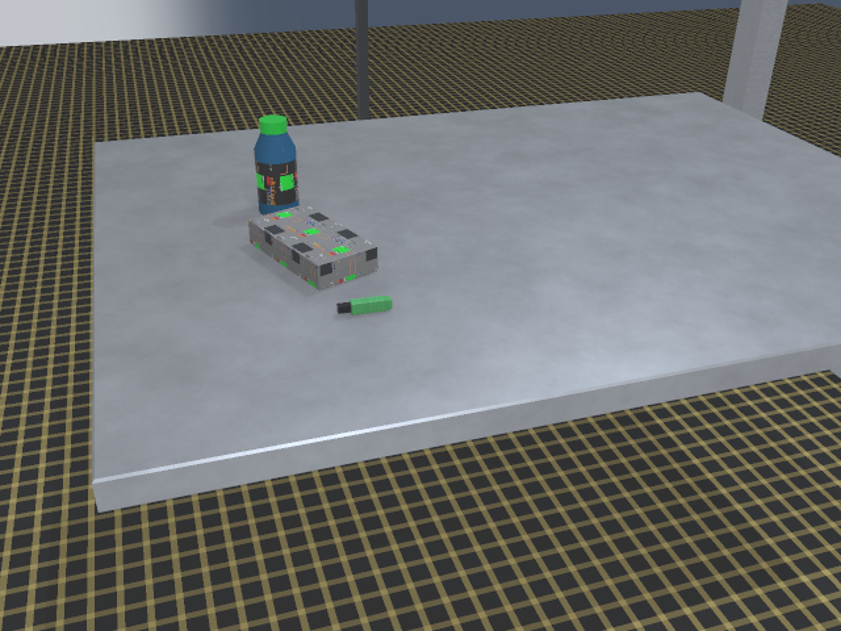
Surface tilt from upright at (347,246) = 90 deg
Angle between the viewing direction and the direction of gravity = 60 deg
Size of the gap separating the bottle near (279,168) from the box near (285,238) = 37 mm
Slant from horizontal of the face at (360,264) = 90 deg
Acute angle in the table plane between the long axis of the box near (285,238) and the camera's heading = 39 deg
